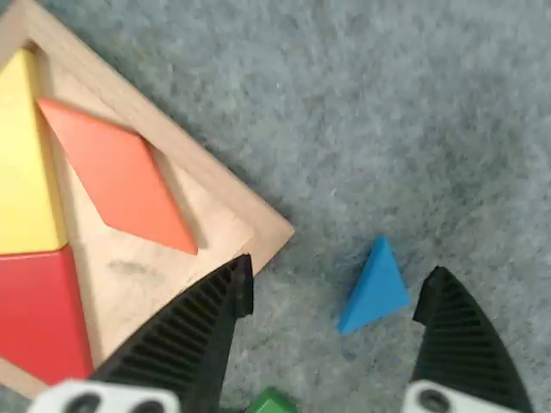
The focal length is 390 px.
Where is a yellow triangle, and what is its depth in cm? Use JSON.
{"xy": [21, 164], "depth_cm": 13.9}
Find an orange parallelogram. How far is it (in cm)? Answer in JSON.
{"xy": [121, 176], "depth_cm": 14.8}
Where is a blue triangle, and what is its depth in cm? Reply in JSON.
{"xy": [374, 288], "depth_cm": 17.1}
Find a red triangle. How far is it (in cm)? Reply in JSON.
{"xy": [39, 319], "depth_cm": 15.3}
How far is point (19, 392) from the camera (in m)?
0.162
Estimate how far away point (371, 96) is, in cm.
16.3
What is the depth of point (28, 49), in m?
0.132
